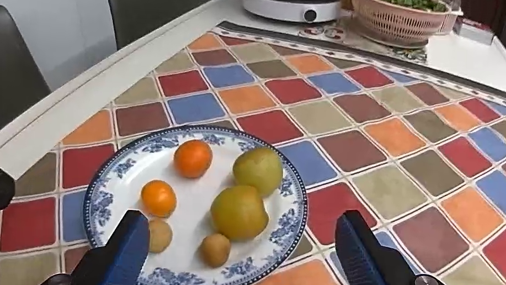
Question: Would the test x > width / 2 evaluate to true for the blue-patterned white plate located at (174, 273)?
Answer: No

Question: If your eyes travel up the frame, which of the yellow-green fruit located at (238, 212) or the orange located at (192, 158) is the final one they meet?
Answer: The orange

